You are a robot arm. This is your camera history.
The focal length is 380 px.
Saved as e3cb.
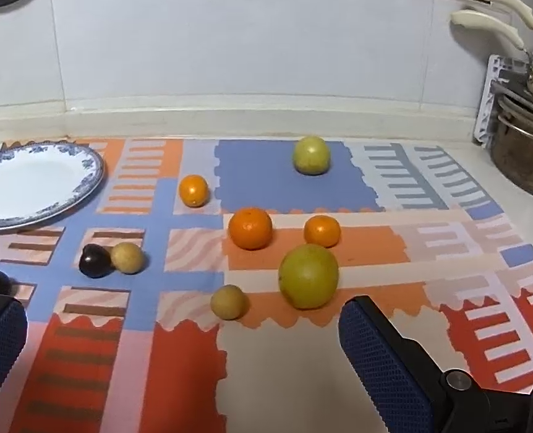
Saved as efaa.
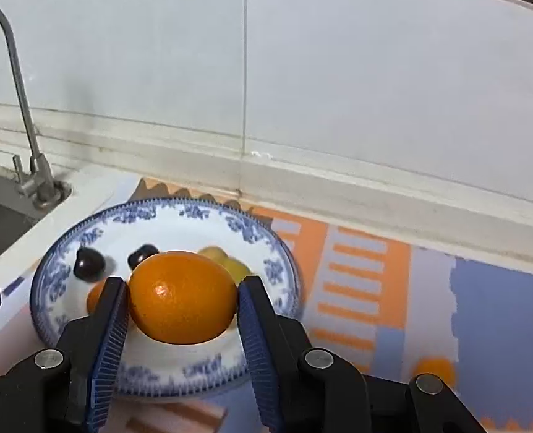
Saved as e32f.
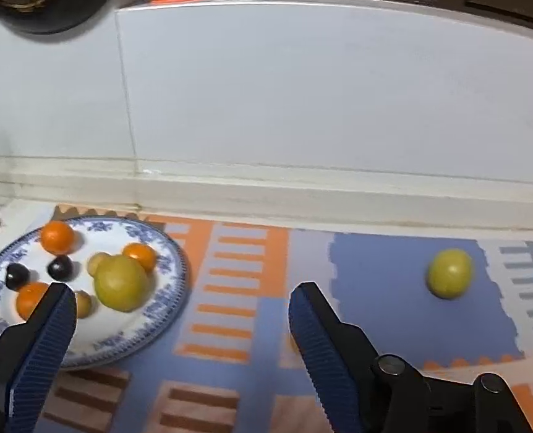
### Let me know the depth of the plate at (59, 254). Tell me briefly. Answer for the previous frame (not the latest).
29.8cm.

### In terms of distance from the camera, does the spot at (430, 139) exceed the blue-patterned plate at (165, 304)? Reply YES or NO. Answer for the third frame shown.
YES

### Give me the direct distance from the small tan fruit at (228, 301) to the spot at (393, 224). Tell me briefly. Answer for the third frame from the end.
~21.9cm

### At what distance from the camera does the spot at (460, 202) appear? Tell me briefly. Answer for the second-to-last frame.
Roughly 35.9cm from the viewpoint.

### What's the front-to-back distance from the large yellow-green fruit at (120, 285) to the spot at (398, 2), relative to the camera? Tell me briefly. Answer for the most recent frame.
By about 7.2cm.

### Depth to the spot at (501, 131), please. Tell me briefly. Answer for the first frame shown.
About 52.4cm from the camera.

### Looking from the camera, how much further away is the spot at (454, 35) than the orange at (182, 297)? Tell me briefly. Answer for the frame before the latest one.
It's 17.0cm deeper.

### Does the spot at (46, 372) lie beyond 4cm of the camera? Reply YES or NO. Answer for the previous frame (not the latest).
YES

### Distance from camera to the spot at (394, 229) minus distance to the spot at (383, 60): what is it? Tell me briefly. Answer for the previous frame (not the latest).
Estimated 7.6cm.

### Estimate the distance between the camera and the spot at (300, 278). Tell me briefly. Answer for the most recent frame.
It's 37.2cm away.

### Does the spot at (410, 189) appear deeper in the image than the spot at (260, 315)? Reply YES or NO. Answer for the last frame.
YES

